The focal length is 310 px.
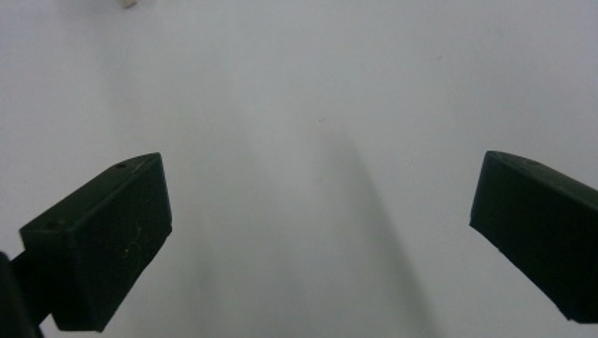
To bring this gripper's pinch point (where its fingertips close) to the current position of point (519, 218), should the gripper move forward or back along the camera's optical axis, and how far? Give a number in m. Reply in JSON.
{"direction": "back", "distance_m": 0.038}

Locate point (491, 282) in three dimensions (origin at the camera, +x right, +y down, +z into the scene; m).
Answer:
(0.097, 0.057, 0.153)

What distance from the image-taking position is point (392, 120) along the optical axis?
176 mm

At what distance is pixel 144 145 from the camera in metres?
0.184

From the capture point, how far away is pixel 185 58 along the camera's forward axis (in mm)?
195

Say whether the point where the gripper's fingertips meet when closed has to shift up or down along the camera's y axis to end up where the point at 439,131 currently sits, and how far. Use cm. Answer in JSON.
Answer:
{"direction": "up", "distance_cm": 2.7}

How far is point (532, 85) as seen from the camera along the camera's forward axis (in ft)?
0.570

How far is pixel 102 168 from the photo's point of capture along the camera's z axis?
18.3 cm

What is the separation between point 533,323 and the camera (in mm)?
148

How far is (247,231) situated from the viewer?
0.552 ft

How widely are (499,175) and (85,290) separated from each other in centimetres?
9.7

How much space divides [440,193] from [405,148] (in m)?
0.031

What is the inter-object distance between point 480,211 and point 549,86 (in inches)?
5.47

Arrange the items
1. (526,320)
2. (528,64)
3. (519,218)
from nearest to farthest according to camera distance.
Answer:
(519,218) < (526,320) < (528,64)

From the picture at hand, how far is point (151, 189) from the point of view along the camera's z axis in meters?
0.078

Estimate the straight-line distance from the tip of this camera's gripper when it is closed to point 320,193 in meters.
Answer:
0.058

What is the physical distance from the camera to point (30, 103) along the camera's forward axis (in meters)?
0.197

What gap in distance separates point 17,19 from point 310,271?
26.1 cm

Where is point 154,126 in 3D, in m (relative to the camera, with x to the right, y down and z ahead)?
(-0.088, -0.026, 0.186)

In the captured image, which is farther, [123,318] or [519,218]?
[123,318]

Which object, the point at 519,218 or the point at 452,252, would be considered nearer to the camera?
the point at 519,218

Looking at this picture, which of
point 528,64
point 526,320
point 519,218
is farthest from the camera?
point 528,64

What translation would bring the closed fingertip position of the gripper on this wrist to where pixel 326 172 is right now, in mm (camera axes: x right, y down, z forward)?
(7, -4, 60)

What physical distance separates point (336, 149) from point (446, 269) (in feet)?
0.278

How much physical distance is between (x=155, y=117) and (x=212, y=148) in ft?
0.139

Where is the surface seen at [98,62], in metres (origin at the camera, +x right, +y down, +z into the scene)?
(-0.131, -0.070, 0.199)
